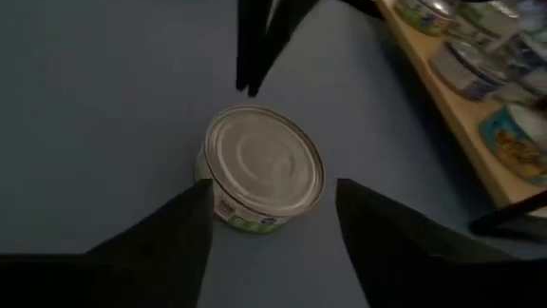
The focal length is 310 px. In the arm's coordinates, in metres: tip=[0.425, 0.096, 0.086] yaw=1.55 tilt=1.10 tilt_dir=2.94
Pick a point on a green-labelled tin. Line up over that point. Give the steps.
Green-labelled tin: at (261, 168)
Where the gripper would land: (209, 272)
Offset right in the picture ≈ 0.016 m
Offset up in the picture ≈ 0.047 m
Picture right, in the arm's axes = (cos(yaw), sin(yaw)) = (cos(1.55), sin(1.55)) = (0.021, 1.000)
Picture up, in the arm's axes = (-sin(yaw), cos(yaw)) = (-1.000, 0.021)
Move = offset right * picture right + offset up * picture up = 0.016 * (0.021, 1.000) + 0.047 * (-1.000, 0.021) = (-0.047, 0.017) m
New position = tip + move = (0.425, 0.096) + (-0.047, 0.017) = (0.378, 0.113) m
Length of the move = sqrt((-0.047)^2 + 0.017^2) = 0.050 m
Lined up to begin with (within 0.02 m)? 0.050 >= 0.02, so no
